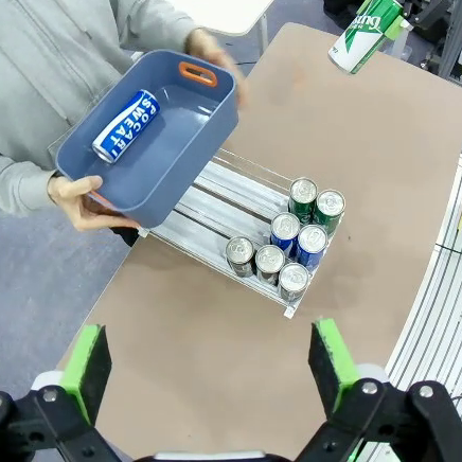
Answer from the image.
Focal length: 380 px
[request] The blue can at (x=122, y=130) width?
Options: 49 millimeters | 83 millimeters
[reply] 49 millimeters
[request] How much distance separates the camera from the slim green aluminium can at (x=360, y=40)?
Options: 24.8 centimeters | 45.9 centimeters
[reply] 45.9 centimeters
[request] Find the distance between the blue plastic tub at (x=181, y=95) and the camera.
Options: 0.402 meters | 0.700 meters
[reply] 0.700 meters
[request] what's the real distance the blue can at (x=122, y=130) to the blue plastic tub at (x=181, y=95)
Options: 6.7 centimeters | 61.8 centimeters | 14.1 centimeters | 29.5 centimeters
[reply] 14.1 centimeters
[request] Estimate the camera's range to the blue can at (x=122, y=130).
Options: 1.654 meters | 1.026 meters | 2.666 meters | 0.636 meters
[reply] 0.636 meters
